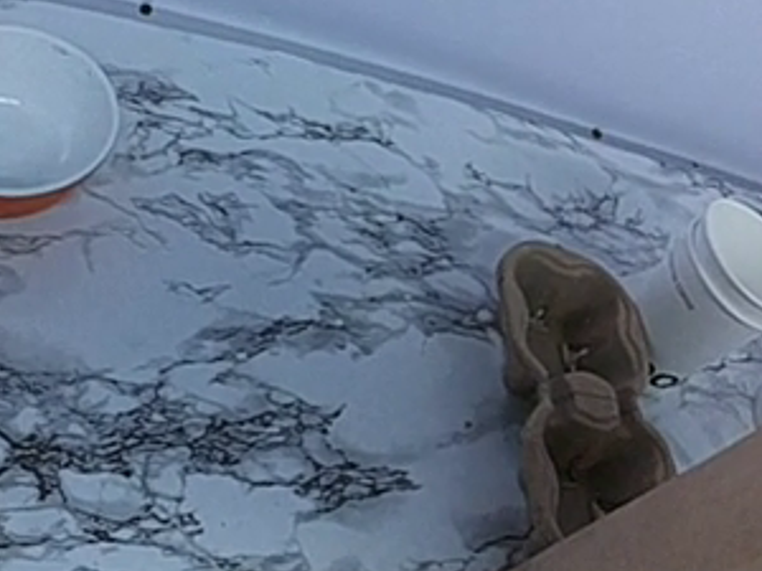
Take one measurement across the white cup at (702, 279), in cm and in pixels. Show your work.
Physical size ≈ 7.7 cm
Opposite edges: (679, 237), (738, 347)
Size in the image = √((738 - 679)² + (347 - 237)²) = 125 px
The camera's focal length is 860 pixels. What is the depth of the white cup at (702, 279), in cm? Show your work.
Distance from the camera = focal length · physical size / size in the image = 860 · 7.7 / 125 = 53.0 cm
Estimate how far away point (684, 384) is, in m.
0.613
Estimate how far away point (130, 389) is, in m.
0.388
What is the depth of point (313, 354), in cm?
45.8
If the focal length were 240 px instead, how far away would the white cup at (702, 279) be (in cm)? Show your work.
Distance from the camera = focal length · physical size / size in the image = 240 · 7.7 / 125 = 14.8 cm
